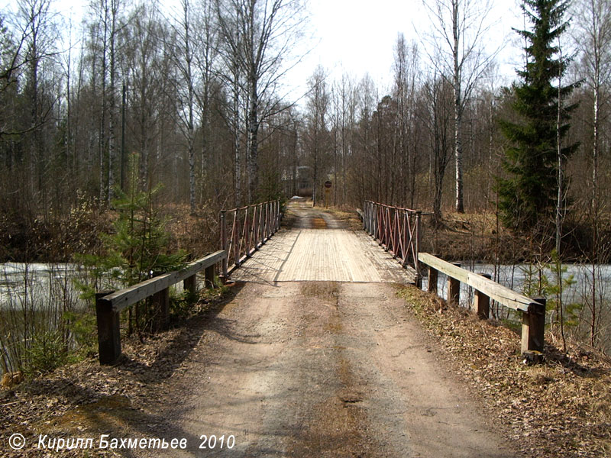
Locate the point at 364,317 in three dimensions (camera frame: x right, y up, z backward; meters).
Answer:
(0.76, -1.14, -6.07)

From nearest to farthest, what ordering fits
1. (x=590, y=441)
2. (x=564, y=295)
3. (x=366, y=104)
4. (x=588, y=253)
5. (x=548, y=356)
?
(x=590, y=441) → (x=548, y=356) → (x=564, y=295) → (x=588, y=253) → (x=366, y=104)

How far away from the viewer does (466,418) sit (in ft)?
11.0

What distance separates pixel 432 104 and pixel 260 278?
549 inches

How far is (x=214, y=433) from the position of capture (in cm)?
312

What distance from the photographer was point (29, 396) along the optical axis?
3.70m

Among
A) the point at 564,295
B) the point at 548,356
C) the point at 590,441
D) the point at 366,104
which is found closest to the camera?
the point at 590,441

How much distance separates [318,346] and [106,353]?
205 cm

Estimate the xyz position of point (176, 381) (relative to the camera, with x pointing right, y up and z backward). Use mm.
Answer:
(-1108, -1304, -4051)

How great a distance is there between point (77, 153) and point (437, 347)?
33630 mm

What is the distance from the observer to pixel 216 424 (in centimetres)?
324

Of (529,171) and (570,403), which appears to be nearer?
(570,403)

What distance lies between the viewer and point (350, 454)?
112 inches

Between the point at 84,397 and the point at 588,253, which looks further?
the point at 588,253

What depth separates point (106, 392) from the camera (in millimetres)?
3729

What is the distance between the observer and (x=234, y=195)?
647 inches

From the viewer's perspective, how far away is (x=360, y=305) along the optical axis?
6.66 m

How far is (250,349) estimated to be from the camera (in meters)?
4.88

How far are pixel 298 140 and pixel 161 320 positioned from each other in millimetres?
44626

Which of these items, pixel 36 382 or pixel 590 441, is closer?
pixel 590 441

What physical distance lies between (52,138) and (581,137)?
33547 millimetres

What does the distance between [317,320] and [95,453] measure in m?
3.39

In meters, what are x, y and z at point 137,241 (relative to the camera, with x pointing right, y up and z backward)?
(-1.89, -0.14, -5.30)
